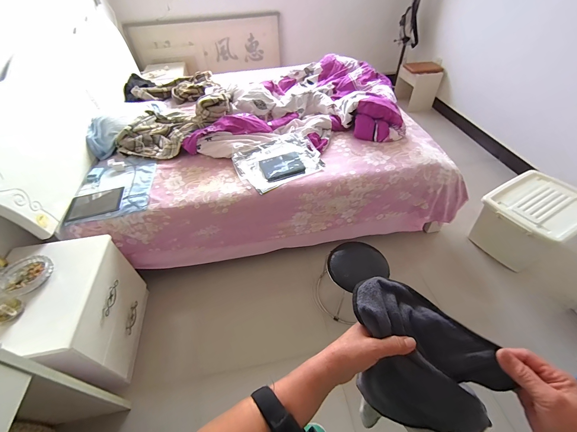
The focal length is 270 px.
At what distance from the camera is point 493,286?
1569 mm

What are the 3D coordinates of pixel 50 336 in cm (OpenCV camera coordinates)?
(-74.6, 37.9, 84.9)

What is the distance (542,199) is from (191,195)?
70.65 inches

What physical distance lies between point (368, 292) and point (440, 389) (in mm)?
146

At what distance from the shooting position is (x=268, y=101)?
1.639m

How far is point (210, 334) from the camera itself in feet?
4.783

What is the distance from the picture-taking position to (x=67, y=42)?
1.562 m

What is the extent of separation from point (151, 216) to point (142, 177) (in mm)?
268

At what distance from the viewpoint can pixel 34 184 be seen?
1118 millimetres

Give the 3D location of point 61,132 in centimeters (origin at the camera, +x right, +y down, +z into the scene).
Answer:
(-112.7, -41.5, 134.4)

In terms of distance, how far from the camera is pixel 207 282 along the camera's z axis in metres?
1.516

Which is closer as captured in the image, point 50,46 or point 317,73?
point 50,46

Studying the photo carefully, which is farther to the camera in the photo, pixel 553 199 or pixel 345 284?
pixel 553 199

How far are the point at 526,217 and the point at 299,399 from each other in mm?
1585

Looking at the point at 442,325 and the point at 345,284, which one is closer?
the point at 442,325

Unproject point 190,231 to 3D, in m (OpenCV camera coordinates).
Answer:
(-0.487, 0.077, 1.343)

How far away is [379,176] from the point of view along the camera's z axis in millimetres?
1334

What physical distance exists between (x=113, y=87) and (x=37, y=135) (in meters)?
0.756

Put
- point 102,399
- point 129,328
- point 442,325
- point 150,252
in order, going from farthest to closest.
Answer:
1. point 150,252
2. point 129,328
3. point 102,399
4. point 442,325

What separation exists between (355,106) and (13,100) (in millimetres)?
1590

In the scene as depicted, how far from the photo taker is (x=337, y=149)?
1495 mm

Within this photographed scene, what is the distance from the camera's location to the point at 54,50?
144.1 cm

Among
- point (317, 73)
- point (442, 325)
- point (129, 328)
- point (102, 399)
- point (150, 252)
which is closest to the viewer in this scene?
point (442, 325)
